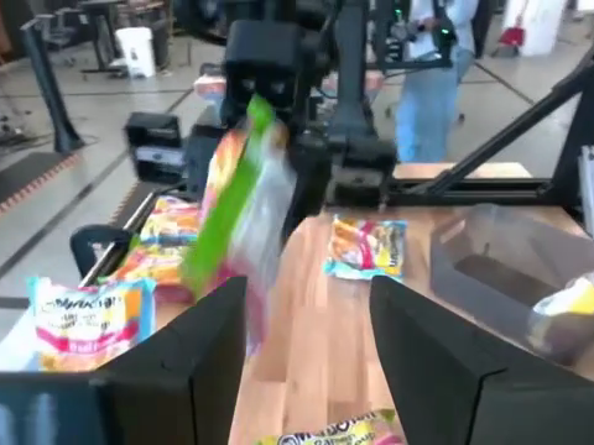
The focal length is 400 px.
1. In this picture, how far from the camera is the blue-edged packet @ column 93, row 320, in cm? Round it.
I'd estimate 41 centimetres.
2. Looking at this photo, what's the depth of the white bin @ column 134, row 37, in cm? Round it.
Somewhere near 519 centimetres.
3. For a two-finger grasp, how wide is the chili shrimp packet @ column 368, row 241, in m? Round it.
I'd say 0.10 metres.
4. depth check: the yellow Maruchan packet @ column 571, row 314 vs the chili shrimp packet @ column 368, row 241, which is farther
Probably the chili shrimp packet.
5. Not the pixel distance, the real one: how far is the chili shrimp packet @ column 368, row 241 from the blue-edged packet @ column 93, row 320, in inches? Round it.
Approximately 15 inches.
